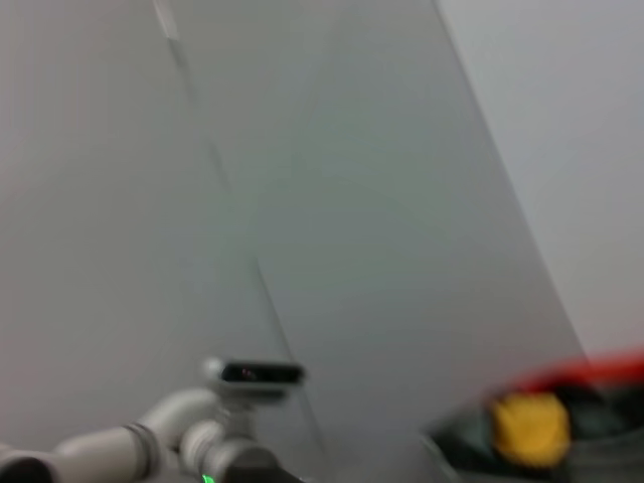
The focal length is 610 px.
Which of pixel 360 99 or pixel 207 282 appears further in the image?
pixel 360 99

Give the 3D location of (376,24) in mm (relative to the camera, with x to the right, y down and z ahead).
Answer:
(72, -325, 908)

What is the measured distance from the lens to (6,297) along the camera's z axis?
725 millimetres

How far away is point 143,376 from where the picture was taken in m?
0.740

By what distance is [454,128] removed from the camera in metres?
0.902

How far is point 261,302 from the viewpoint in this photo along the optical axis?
787 millimetres

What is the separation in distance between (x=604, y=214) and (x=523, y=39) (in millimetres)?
239

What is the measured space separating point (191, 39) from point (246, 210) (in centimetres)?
25.0

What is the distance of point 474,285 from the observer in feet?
2.811

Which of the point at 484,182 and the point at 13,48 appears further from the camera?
the point at 484,182

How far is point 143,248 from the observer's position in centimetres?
76.9

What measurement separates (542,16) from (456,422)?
0.481m

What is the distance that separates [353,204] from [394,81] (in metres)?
0.202

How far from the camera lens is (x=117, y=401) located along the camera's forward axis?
729mm

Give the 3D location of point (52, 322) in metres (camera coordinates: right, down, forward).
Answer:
(-0.327, 0.094, 0.730)

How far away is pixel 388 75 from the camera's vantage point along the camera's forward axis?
2.936 feet

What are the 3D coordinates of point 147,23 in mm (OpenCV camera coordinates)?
(-244, -297, 830)

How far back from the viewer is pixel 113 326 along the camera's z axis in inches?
29.27

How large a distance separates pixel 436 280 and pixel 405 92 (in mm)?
280

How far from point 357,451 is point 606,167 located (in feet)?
1.502
